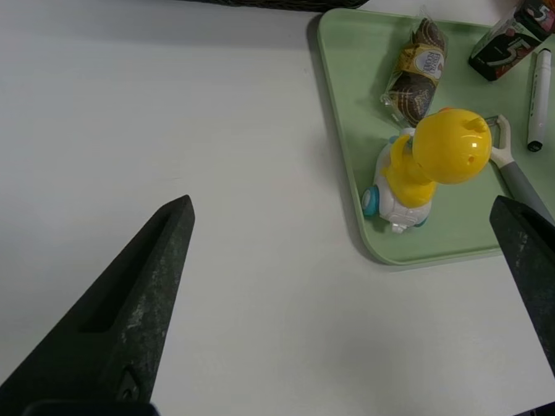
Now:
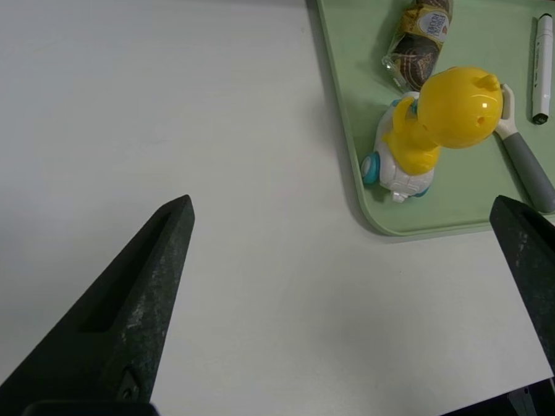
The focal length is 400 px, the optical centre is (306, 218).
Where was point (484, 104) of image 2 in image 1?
[474, 144]
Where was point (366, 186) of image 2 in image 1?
[366, 217]
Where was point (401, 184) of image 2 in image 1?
[399, 216]
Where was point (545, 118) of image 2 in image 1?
[539, 145]
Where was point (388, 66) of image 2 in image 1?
[386, 103]
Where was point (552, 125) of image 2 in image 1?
[547, 152]
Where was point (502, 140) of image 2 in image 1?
[498, 168]
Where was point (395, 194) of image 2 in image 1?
[395, 225]
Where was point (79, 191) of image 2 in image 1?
[96, 228]
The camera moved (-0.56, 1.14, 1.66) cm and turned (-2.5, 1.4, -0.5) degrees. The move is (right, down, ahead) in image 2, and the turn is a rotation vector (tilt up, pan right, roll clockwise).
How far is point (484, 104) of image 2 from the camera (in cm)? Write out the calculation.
Same point in image 1: (474, 144)
Lens distortion: small
Corrected for the turn = (474, 144) rotated by (2.5, -1.4, 0.5) degrees = (465, 128)
Shift in y = 128 − 104 = 24 px
Pixels from centre = 128 − 218 = -90 px
Depth = (focal length × move down − pixels from centre × move ahead) / shift = (400 × 1.14 − (-90) × 1.66) / 24 = (456 − (-149.4)) / 24 = 605.4 / 24 = 25.2 cm
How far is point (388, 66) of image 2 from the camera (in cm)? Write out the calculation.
Same point in image 1: (386, 103)
Lens distortion: small
Corrected for the turn = (386, 103) rotated by (2.5, -1.4, 0.5) degrees = (378, 85)
Shift in y = 85 − 66 = 19 px
Pixels from centre = 85 − 218 = -133 px
Depth = (focal length × move down − pixels from centre × move ahead) / shift = (400 × 1.14 − (-133) × 1.66) / 19 = (456 − (-220.78)) / 19 = 676.78 / 19 = 35.6 cm
